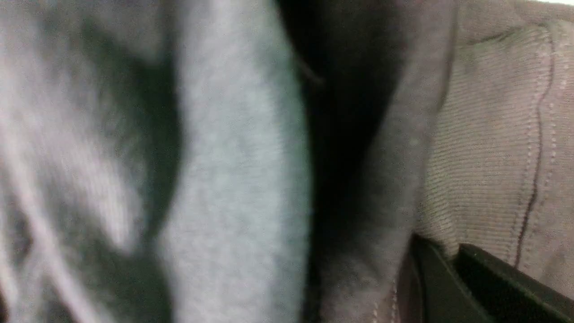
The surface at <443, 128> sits 12.0 centimetres from the camera.
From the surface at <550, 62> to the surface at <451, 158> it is 4.5 centimetres.
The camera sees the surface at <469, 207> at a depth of 12.0 centimetres.
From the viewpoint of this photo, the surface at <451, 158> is 12.0 centimetres away.
